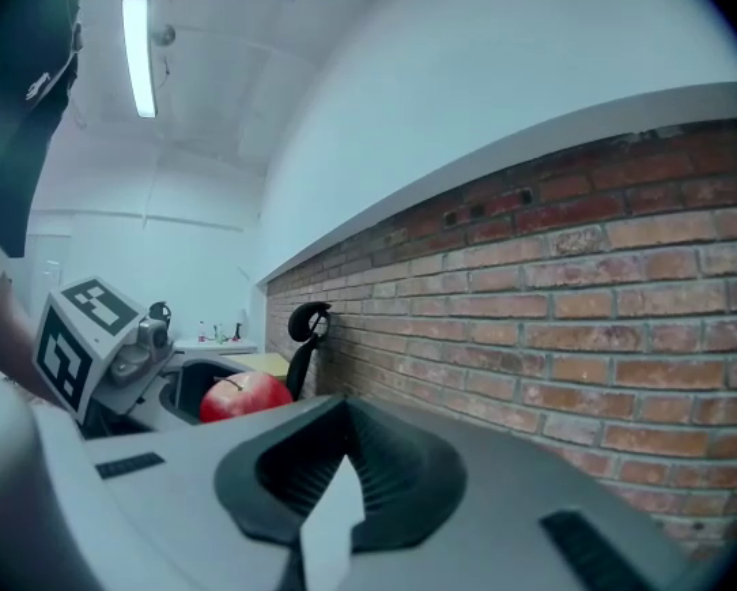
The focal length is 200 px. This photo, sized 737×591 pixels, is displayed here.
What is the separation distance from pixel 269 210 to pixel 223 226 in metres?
0.738

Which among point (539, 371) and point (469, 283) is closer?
point (539, 371)

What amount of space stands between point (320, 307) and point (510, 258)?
2.038 feet

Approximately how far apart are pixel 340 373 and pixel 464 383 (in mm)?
557

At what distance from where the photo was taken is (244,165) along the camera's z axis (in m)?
2.119

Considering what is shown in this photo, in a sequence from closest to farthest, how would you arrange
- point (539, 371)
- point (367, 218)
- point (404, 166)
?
point (539, 371), point (404, 166), point (367, 218)

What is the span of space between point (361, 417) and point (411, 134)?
59.7 centimetres

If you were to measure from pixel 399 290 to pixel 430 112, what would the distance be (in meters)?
0.499

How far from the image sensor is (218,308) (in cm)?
186.8

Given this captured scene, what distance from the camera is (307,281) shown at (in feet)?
4.009

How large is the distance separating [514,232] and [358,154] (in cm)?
54.2

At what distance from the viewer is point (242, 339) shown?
1.939 metres

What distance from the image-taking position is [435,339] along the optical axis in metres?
0.527

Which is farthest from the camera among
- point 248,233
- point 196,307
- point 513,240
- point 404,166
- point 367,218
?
point 248,233

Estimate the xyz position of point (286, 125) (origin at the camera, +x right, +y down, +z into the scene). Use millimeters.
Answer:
(-833, -1789, 1697)

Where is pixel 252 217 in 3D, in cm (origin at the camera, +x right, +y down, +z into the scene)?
(-139.9, -95.9, 218.4)

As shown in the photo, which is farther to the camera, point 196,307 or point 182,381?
point 196,307

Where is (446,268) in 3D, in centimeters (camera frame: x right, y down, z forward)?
(20.4, -6.9, 51.9)

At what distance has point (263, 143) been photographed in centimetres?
188.1

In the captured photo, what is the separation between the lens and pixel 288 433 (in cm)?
6.6

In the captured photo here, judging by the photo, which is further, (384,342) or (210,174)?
(210,174)

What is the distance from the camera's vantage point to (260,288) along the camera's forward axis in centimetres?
213.1

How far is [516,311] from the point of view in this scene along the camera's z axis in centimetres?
37.8
